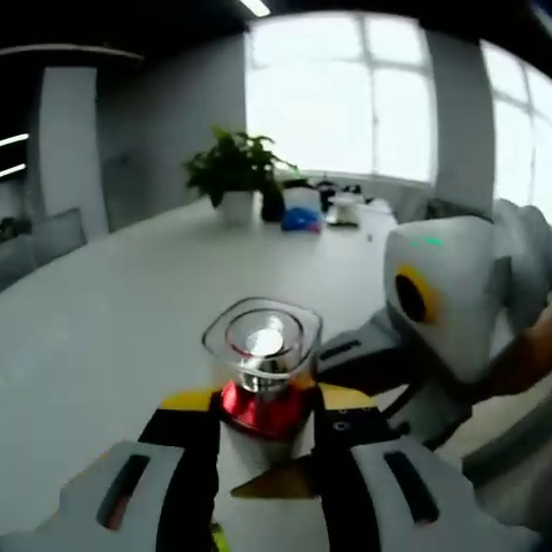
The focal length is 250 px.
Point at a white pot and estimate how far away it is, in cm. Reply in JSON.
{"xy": [236, 207], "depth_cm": 80.1}
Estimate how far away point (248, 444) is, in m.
0.094
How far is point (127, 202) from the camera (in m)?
2.702
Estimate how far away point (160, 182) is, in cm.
245.1
